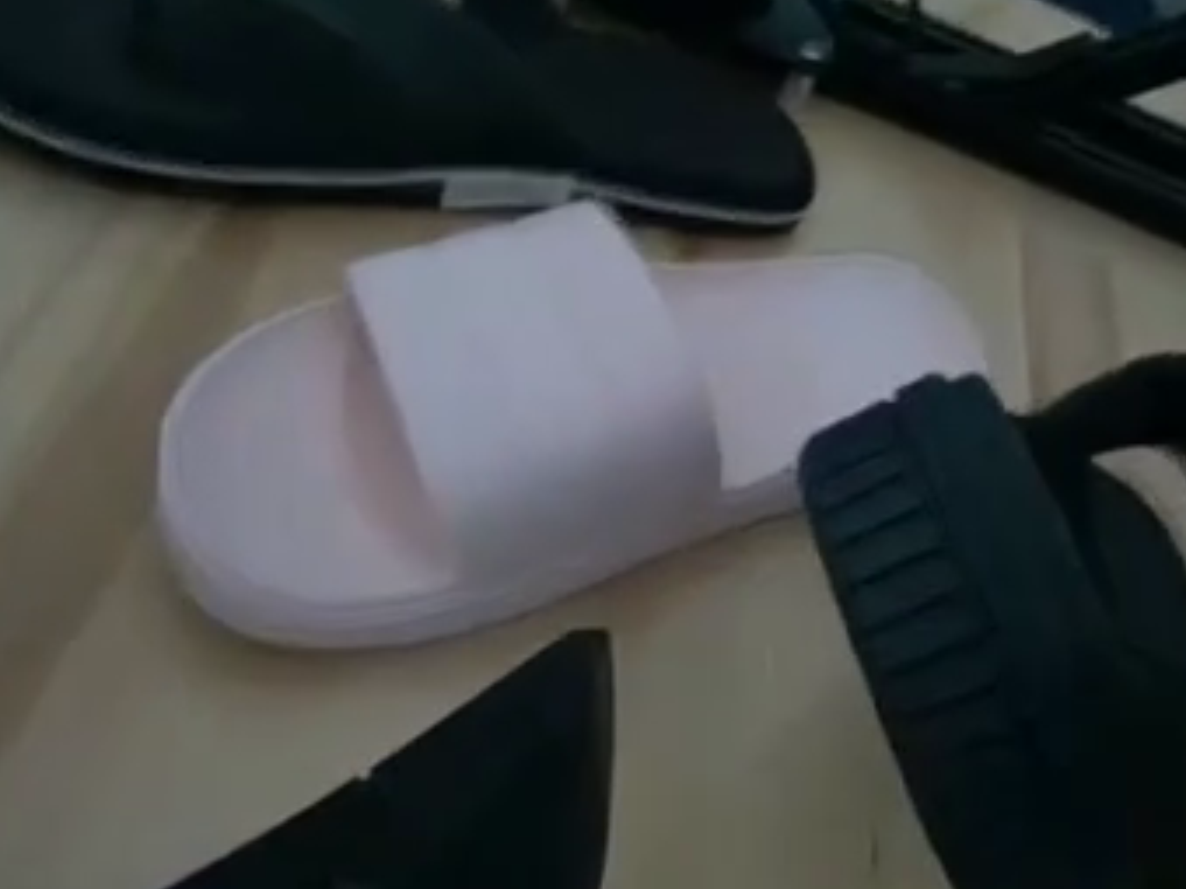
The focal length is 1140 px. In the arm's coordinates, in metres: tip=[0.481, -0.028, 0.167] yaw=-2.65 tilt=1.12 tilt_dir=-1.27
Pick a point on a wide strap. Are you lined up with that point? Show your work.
Wide strap: pixel (551, 397)
Going straight down, the gripper lands: below the image
Offset right in the image ≈ -0.020 m
Offset up in the image ≈ 0.143 m
Image right, in the arm's axes = (cos(yaw), sin(yaw)) = (cos(-2.65), sin(-2.65)) = (-0.882, -0.472)
Image up, in the arm's axes = (-sin(yaw), cos(yaw)) = (0.472, -0.882)
Move = offset right × image right + offset up × image up = -0.020 × (-0.882, -0.472) + 0.143 × (0.472, -0.882) = (0.085, -0.117) m
New position = tip + move = (0.481, -0.028) + (0.085, -0.117) = (0.566, -0.145) m
Length of the move = √(0.085² + (-0.117)²) = 0.145 m
Lined up (within 0.02 m)? 0.145 ≥ 0.02, so no
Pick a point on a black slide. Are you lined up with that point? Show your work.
Black slide: pixel (225, 61)
Going straight down, the gripper lands: below the image
Offset right in the image ≈ -0.130 m
Offset up in the image ≈ 0.262 m
Image right, in the arm's axes = (cos(yaw), sin(yaw)) = (cos(-2.65), sin(-2.65)) = (-0.882, -0.472)
Image up, in the arm's axes = (-sin(yaw), cos(yaw)) = (0.472, -0.882)
Move = offset right × image right + offset up × image up = -0.130 × (-0.882, -0.472) + 0.262 × (0.472, -0.882) = (0.238, -0.170) m
New position = tip + move = (0.481, -0.028) + (0.238, -0.170) = (0.719, -0.198) m
Length of the move = √(0.238² + (-0.170)²) = 0.292 m
Lined up (within 0.02 m)? 0.292 ≥ 0.02, so no
